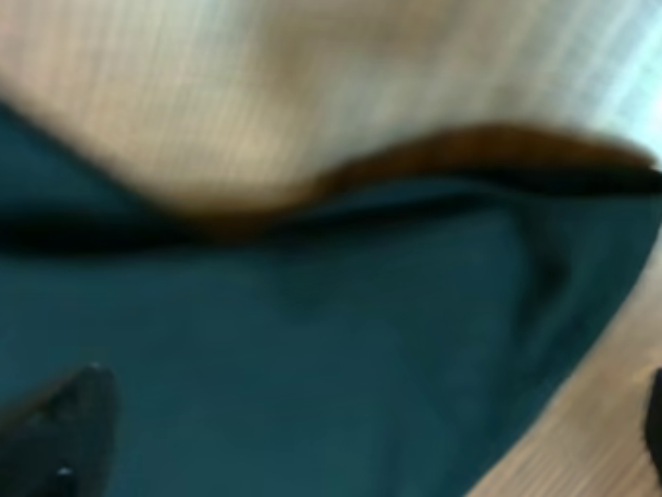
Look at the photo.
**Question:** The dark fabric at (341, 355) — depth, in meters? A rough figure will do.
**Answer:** That's 0.20 m.

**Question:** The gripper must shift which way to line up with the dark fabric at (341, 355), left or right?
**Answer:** I'm going with left.

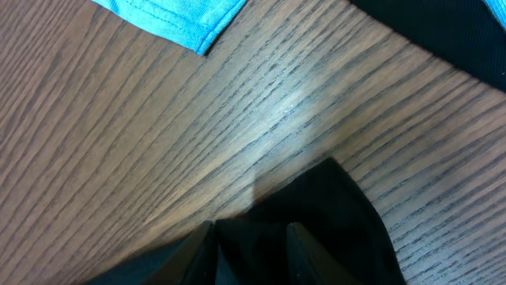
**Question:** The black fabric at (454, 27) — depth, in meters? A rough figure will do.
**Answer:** That's 0.10 m.

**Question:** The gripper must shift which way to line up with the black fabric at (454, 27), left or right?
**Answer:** I'm going with right.

